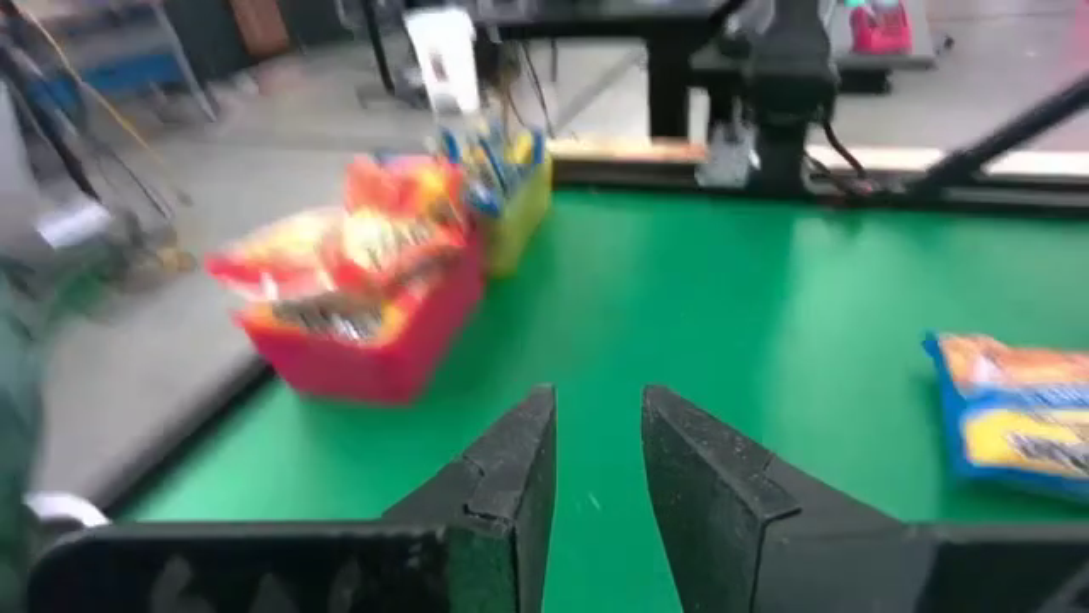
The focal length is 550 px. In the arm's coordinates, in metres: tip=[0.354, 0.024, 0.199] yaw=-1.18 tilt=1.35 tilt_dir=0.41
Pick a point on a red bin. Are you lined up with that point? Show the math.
Red bin: pixel (368, 307)
Where the gripper would land if it went straight down: below the image
Offset right in the image ≈ -0.146 m
Offset up in the image ≈ 0.236 m
Image right, in the arm's axes = (cos(yaw), sin(yaw)) = (cos(-1.18), sin(-1.18)) = (0.381, -0.925)
Image up, in the arm's axes = (-sin(yaw), cos(yaw)) = (0.925, 0.381)
Move = offset right · image right + offset up · image up = -0.146 · (0.381, -0.925) + 0.236 · (0.925, 0.381) = (0.163, 0.225) m
Goal = tip + move = (0.354, 0.024) + (0.163, 0.225) = (0.517, 0.249) m
Length of the move = √(0.163² + 0.225²) = 0.278 m
Lined up (within 0.02 m)? 0.278 ≥ 0.02, so no
